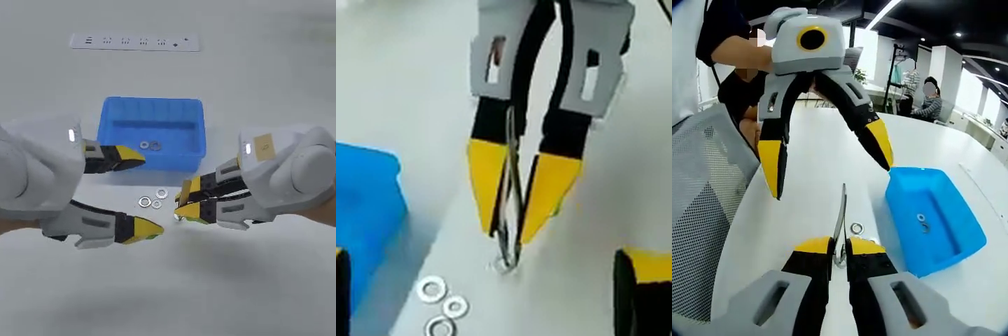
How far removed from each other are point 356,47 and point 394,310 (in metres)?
0.396

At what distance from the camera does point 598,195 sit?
0.853 ft

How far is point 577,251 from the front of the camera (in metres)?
0.230

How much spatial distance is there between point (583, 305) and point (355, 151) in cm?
18.3

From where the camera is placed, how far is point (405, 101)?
0.361m

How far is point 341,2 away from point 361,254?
59.4 centimetres

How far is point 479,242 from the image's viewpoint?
241 mm

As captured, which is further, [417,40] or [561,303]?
[417,40]

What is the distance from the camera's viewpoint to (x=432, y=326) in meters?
0.199

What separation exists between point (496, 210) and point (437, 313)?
0.088 metres

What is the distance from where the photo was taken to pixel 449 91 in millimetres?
369

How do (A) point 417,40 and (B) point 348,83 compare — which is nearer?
(B) point 348,83

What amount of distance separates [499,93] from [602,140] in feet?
0.509

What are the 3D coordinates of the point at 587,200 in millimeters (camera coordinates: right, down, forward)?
(61, 25, 257)

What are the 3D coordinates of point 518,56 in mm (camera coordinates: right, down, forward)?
(8, -56, 173)

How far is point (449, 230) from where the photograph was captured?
0.818ft

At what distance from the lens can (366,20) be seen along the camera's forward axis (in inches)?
21.14

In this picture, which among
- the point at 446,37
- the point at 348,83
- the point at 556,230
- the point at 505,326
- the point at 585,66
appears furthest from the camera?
the point at 446,37

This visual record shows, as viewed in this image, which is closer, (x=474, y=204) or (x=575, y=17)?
(x=575, y=17)

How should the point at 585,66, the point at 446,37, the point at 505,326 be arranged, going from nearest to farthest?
1. the point at 585,66
2. the point at 505,326
3. the point at 446,37

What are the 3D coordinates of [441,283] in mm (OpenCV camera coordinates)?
(-39, 76, 220)

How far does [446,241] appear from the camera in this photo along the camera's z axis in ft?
0.799

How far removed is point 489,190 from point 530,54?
0.075 meters
